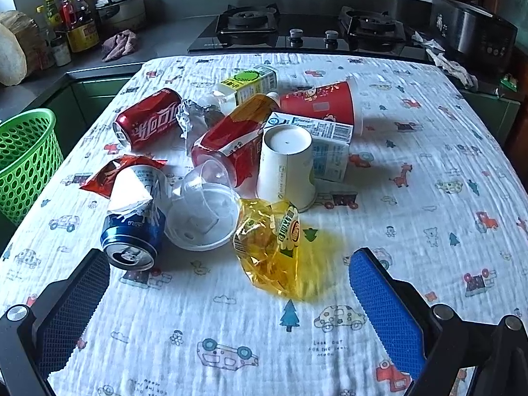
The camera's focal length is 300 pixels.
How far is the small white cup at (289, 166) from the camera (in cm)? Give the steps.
Real size ≈ 5.6 cm
Edges: (260, 163), (312, 170)
Apparent size = sqrt((312 - 260)^2 + (170 - 163)^2) = 52 px
Distance from the camera = focal length * real size / apparent size = 300 * 5.6 / 52 = 32.3 cm
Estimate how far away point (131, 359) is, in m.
0.224
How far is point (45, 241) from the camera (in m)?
0.336
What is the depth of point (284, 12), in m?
1.080
